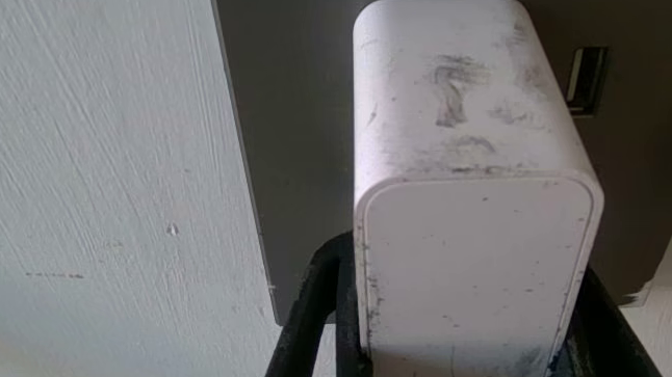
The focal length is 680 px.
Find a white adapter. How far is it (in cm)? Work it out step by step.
Position in the image: (479, 191)
Edges: (354, 217), (599, 215)
Span in pixels = sqrt((599 - 354)**2 + (217 - 215)**2) = 245 px
Physical span ~ 3.1 cm
Distance from the camera = focal length * physical span / span in pixels = 680 * 3.1 / 245 = 8.6 cm
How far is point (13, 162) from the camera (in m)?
0.141
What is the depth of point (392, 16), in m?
0.105
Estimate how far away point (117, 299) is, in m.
0.172
